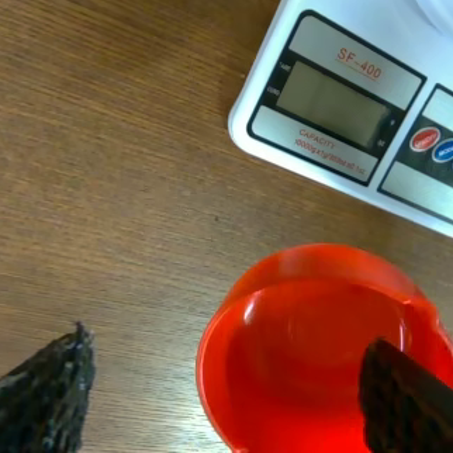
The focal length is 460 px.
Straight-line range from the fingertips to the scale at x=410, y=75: 16.0 cm.
